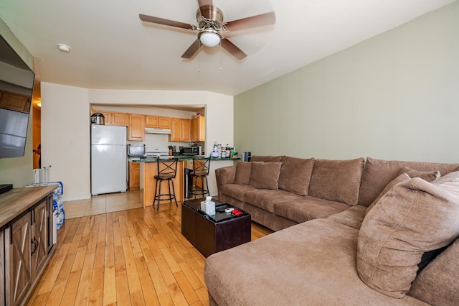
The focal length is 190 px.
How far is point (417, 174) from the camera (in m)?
1.538
